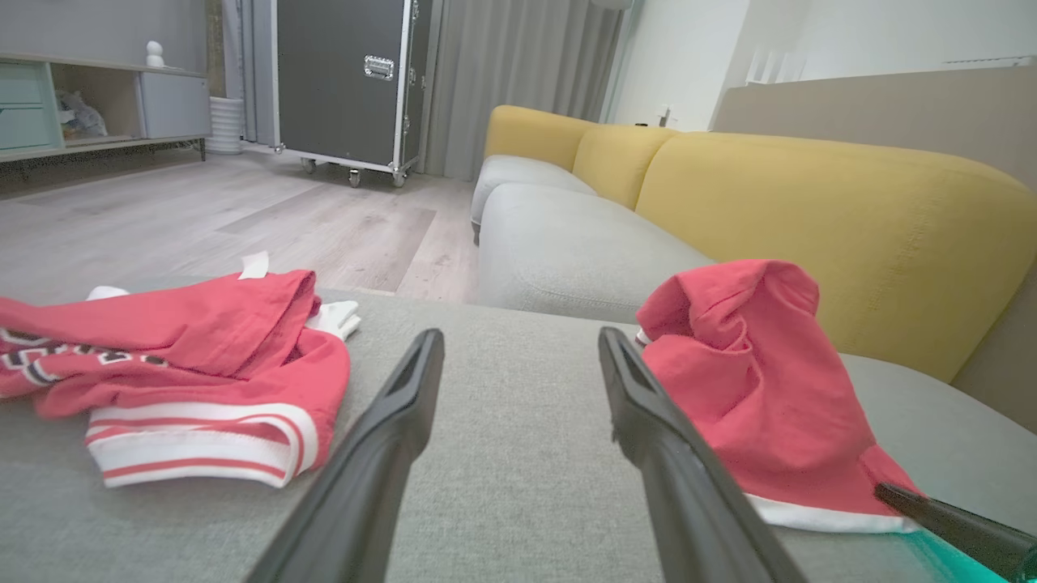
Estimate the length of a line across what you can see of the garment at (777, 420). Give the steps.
Actual span: about 17.9 cm
Edges: (704, 267), (831, 531)
Span in the image = sqrt((831 - 704)^2 + (531 - 267)^2) = 293 px
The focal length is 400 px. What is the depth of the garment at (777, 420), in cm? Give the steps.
Depth = focal length * actual span / span in the image = 400 * 17.9 / 293 = 24.4 cm
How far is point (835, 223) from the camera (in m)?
0.736
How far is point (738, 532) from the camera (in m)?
0.064
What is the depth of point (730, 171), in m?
1.087
